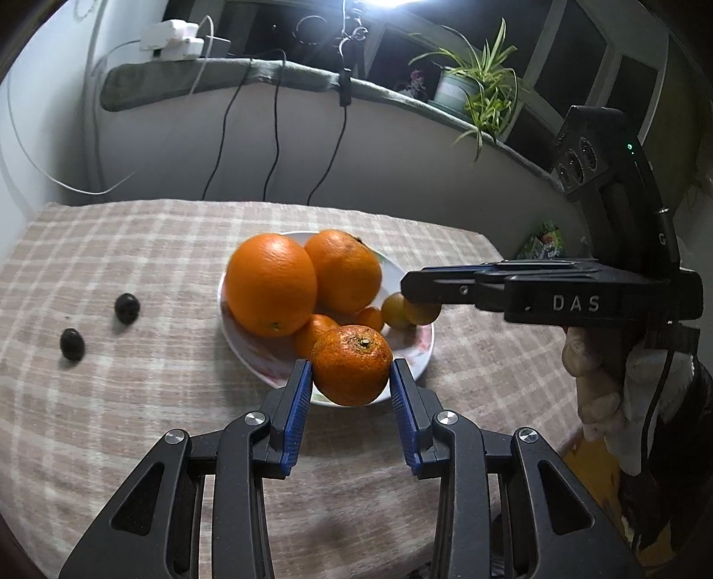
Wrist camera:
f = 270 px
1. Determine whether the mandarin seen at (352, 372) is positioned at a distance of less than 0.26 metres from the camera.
Yes
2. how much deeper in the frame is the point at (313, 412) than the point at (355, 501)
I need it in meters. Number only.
0.038
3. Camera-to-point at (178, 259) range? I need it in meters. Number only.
0.232
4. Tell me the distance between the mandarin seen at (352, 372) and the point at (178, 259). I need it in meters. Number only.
0.223
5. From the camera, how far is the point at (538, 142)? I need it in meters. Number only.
1.235
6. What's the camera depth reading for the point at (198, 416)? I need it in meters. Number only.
0.145
